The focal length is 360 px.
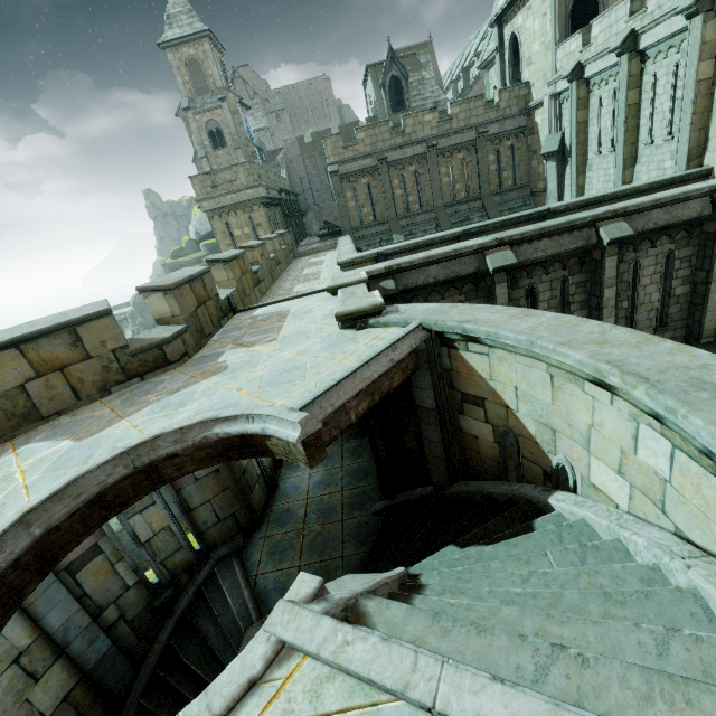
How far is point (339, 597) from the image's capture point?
7.14 feet

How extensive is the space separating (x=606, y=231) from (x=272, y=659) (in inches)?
472

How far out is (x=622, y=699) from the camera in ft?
5.16

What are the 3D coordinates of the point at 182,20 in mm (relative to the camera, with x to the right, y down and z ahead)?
(-18477, -35597, 37781)

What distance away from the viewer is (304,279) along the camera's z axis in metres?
15.1

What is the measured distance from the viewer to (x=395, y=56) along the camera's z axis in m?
35.1

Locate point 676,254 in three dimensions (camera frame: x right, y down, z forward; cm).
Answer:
(964, -313, 1084)

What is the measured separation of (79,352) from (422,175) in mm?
23146

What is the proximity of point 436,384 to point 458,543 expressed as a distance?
7.72ft

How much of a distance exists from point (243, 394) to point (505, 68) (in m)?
29.9

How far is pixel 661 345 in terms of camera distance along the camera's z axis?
347cm

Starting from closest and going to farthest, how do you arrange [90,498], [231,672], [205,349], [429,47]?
[231,672] < [90,498] < [205,349] < [429,47]

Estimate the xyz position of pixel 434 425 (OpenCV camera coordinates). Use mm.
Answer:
(1323, 1168, 6180)

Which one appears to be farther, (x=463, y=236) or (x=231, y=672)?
(x=463, y=236)

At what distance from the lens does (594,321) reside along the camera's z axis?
425cm

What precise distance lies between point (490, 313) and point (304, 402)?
9.90ft

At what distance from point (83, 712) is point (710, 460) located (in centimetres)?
995

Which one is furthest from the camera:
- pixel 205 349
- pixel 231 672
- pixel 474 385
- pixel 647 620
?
pixel 205 349

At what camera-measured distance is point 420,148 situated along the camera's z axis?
74.9 feet

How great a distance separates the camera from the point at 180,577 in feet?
25.5

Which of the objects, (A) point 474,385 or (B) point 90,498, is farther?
(A) point 474,385

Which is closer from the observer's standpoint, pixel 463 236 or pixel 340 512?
pixel 340 512

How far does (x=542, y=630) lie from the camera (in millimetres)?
2131
